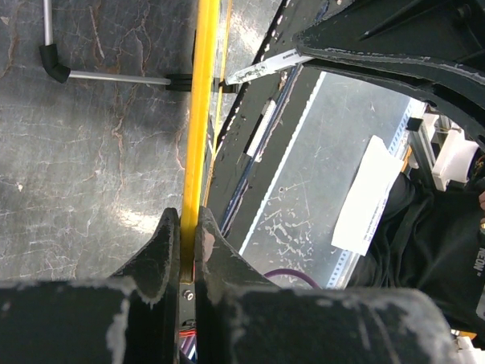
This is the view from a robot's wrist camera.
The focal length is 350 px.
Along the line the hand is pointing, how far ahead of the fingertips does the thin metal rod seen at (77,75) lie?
12.5 cm
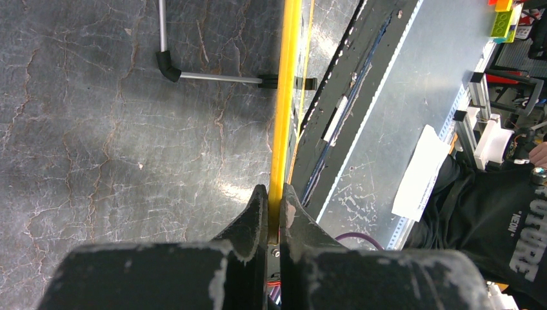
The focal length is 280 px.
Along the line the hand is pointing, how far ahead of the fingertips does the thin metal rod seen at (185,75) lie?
12.4 cm
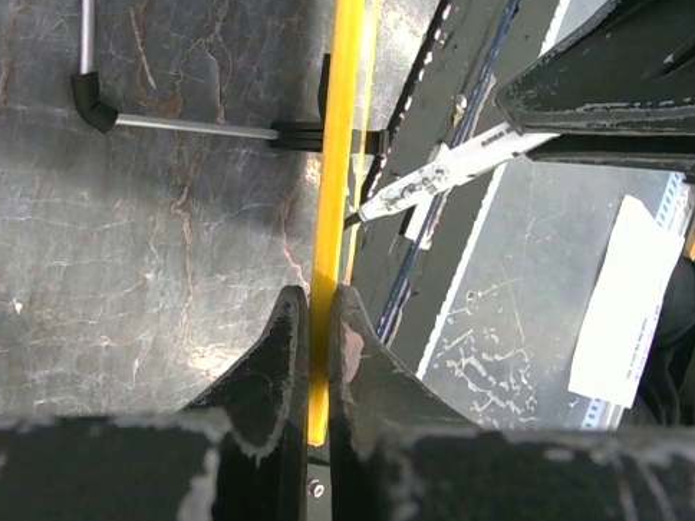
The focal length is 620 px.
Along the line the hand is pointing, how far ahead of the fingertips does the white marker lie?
4.0 cm
